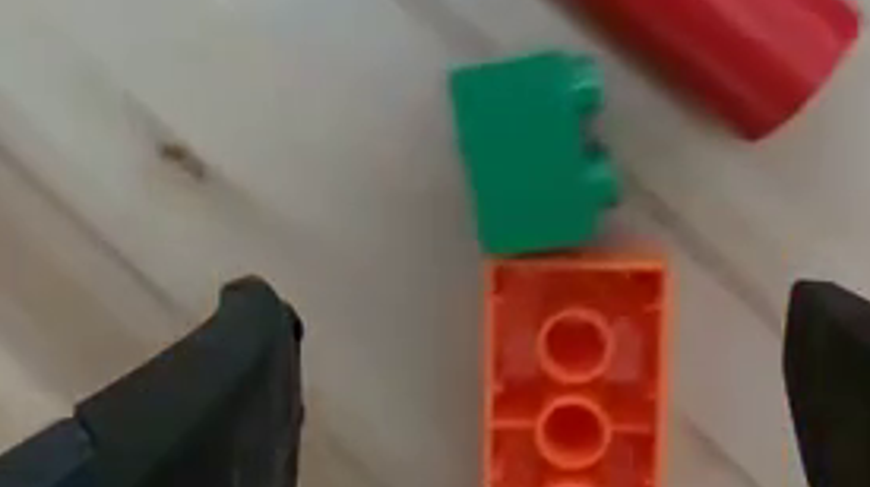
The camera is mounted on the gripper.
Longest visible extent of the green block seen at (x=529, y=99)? 31 mm
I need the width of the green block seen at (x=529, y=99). 21 mm
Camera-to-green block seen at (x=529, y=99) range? 164 mm
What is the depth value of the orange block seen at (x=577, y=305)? 177 mm
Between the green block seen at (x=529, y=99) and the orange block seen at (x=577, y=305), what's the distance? 38 mm
